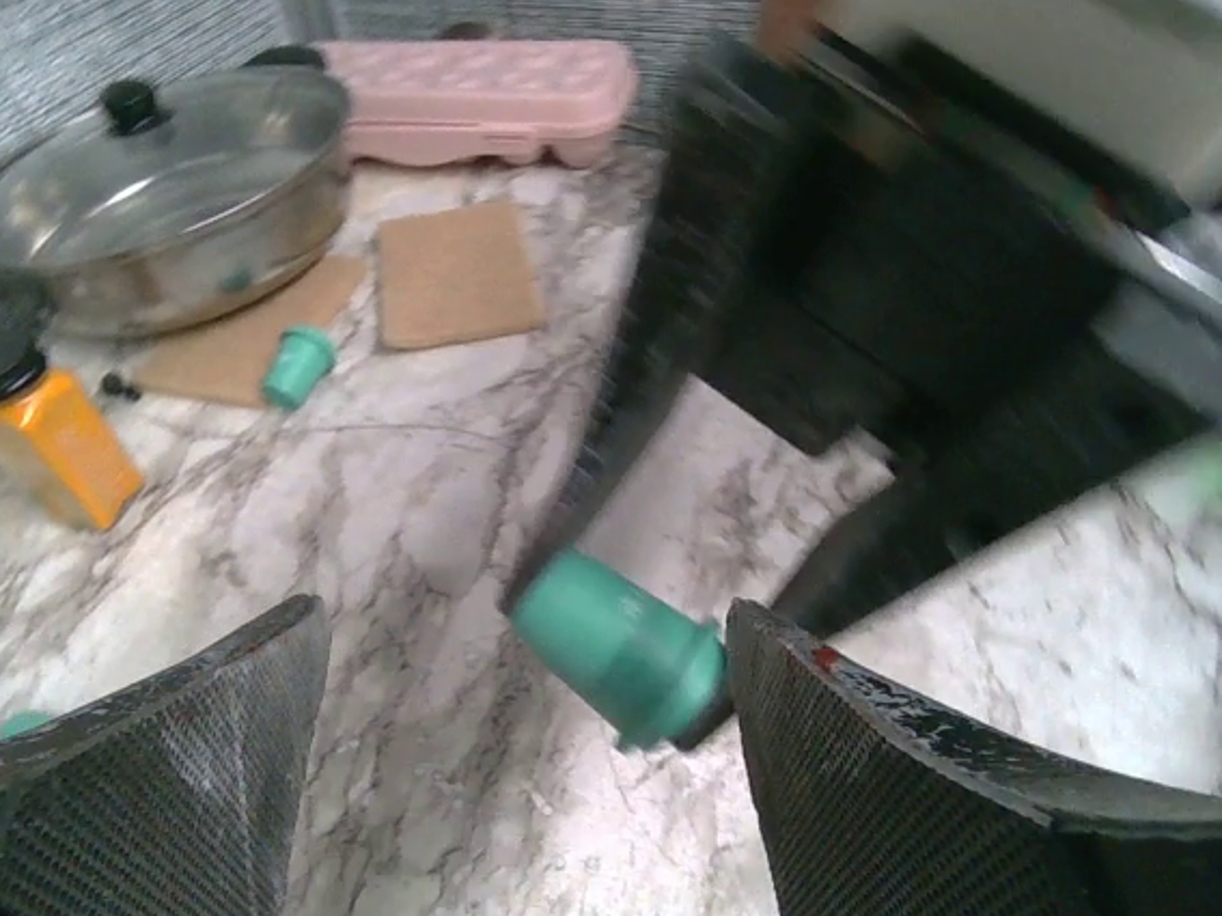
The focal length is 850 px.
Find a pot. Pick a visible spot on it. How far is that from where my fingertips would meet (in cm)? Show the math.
Where the fingertips would meet: at (496, 615), depth ≈ 15.0 cm
Pot: at (184, 197), depth ≈ 62.7 cm
Ahead = object depth - fingertip depth = 62.7 - 15.0 = 47.7 cm
Right of the fingertips ≈ -25.4 cm
Down from the fingertips ≈ -25.5 cm
Total distance = sqrt(ahead^2 + right^2 + down^2) = sqrt(47.7^2 + (-25.4)^2 + (-25.5)^2) = 59.8 cm
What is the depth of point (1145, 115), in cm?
11.7
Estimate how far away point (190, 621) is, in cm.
40.8
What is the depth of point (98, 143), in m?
0.607
